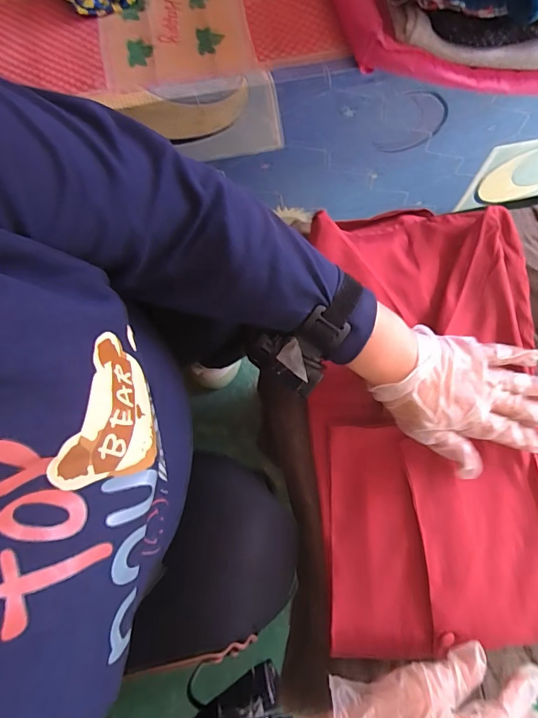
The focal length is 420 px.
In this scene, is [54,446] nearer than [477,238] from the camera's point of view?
Yes

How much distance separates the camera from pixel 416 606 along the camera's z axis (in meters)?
0.39

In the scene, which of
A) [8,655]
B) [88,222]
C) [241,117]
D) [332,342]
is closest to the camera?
[8,655]

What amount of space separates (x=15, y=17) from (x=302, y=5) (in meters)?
0.34

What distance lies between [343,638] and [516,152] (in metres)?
0.75

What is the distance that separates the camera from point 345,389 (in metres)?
0.44

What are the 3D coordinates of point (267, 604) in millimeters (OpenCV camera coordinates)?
(3, 206, 367)

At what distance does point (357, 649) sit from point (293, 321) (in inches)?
12.38

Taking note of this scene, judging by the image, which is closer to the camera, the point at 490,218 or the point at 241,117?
the point at 490,218

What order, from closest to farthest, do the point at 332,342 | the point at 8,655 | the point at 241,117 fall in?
the point at 8,655 → the point at 332,342 → the point at 241,117

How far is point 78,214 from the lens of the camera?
23.7 centimetres

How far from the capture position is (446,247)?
1.526 ft

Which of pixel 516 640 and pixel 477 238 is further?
pixel 477 238

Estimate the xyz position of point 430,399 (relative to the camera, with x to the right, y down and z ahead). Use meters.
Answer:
(0.147, 0.034, 0.359)

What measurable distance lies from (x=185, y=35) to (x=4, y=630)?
0.58m

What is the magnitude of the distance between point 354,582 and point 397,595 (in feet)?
0.14

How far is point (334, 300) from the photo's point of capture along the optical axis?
0.34 m

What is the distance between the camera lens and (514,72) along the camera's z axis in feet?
1.40

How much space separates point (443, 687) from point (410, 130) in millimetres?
635

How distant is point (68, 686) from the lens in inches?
9.04

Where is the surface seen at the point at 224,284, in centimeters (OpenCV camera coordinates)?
(-3.2, -6.1, 33.3)

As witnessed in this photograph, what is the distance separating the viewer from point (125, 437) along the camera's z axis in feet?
0.84

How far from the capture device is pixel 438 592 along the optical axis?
37.9cm
